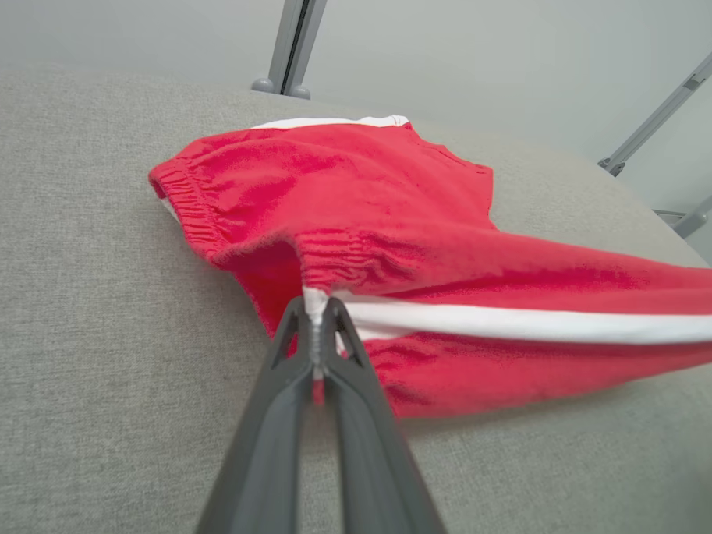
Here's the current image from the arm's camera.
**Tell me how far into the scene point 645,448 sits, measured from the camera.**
26.5 cm or so.

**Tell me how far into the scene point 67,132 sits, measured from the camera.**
24.4 cm or so.

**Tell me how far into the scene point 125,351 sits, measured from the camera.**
16.6 cm or so.

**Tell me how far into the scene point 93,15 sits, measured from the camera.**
52.9 cm or so.

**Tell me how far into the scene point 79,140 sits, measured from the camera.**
24.2 cm or so.

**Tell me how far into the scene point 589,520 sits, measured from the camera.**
21.2 cm or so.

